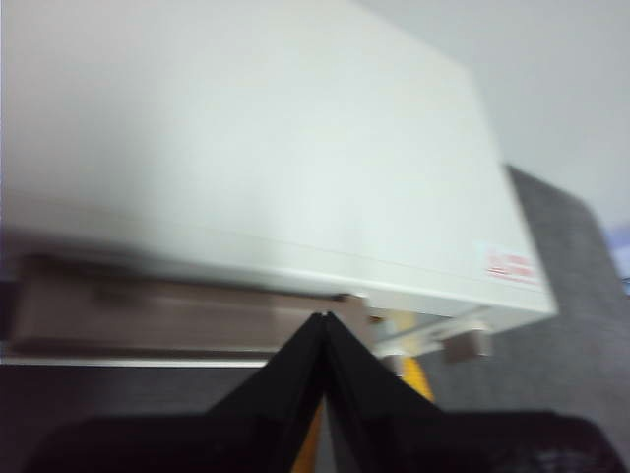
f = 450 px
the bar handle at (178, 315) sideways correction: 5.0 cm to the left
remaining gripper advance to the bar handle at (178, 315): 3.0 cm
